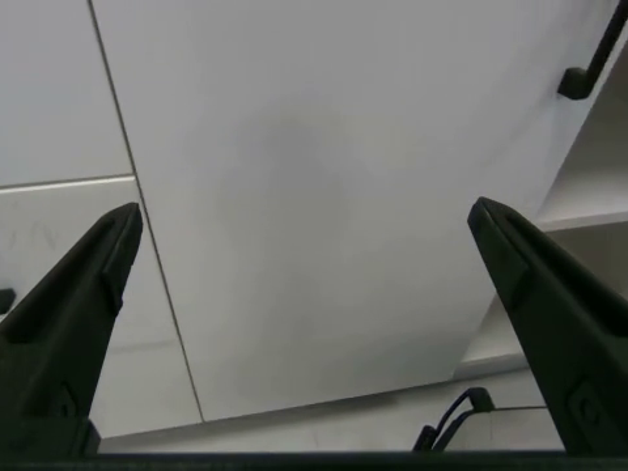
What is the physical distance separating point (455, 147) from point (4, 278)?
0.426m

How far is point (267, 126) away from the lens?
0.334m

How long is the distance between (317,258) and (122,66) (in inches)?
9.80

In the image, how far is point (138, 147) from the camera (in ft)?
1.048

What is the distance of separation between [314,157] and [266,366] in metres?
0.309

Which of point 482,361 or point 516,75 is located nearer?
point 516,75

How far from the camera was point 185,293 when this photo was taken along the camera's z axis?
1.416 feet

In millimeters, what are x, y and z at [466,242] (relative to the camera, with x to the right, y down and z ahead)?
(163, 8, 479)

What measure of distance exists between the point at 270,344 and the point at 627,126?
2.100ft

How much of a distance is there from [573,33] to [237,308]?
15.15 inches

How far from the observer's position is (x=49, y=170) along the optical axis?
316 mm

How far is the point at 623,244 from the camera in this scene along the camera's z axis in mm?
797

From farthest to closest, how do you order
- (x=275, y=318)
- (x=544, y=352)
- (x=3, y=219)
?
(x=275, y=318) → (x=3, y=219) → (x=544, y=352)

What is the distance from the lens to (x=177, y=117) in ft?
1.022

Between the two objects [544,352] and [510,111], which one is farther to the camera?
[510,111]

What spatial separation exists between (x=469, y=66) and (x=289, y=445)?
0.621 meters

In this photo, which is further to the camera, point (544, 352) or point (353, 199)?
point (353, 199)

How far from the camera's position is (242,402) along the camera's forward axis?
598mm

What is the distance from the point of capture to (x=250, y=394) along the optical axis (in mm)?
590

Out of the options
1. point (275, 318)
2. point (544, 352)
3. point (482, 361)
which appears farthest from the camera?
point (482, 361)

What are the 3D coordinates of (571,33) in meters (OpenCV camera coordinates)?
(0.195, -0.154, 0.347)

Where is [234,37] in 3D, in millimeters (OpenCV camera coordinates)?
(-54, -133, 286)

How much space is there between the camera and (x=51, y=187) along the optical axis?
1.066 ft
